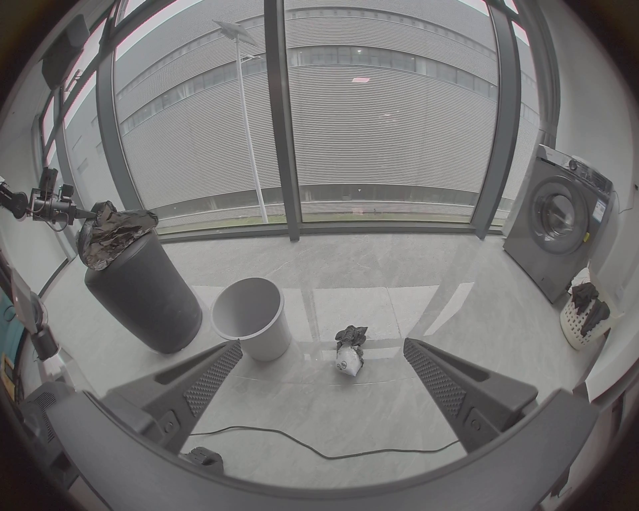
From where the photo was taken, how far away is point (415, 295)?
0.745 metres

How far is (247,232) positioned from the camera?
3.974 ft

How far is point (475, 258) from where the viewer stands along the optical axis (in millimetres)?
913

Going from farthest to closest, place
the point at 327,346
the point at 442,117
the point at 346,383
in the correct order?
the point at 442,117 > the point at 327,346 > the point at 346,383

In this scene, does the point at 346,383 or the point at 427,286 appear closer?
the point at 346,383

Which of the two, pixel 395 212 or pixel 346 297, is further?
pixel 395 212

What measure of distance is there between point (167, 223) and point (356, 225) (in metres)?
1.646

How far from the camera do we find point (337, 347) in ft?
1.856

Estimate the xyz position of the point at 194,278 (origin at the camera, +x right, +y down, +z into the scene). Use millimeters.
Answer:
(-772, 133, 905)

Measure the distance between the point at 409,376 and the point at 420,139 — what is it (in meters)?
1.236

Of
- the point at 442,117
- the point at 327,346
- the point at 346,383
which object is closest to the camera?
the point at 346,383

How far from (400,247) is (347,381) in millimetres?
840

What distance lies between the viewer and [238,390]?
1.515 ft

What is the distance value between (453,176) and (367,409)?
4.690ft

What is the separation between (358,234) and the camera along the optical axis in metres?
1.184

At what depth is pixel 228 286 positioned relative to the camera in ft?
1.710

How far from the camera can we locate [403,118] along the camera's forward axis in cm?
78.0

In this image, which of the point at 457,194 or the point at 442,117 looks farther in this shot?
the point at 457,194

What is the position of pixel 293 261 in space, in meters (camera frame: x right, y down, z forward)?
(-0.158, 0.028, 0.988)

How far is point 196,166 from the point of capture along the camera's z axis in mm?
952

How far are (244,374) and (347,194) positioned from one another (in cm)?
112.1

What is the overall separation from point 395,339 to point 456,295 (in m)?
0.424

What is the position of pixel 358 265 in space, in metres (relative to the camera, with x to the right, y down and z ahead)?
(0.209, 0.048, 0.930)
